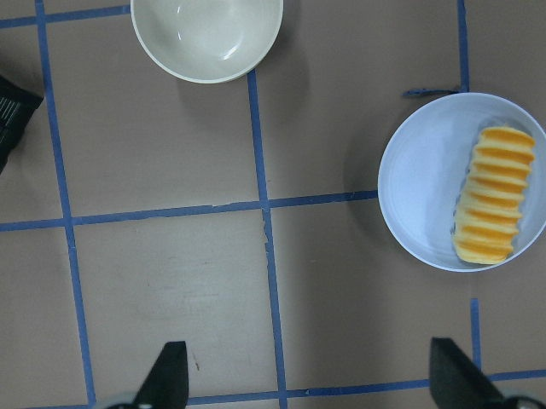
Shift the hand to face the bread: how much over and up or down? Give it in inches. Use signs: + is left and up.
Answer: -8.8, 0.7
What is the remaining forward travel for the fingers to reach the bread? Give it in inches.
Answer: 10.9
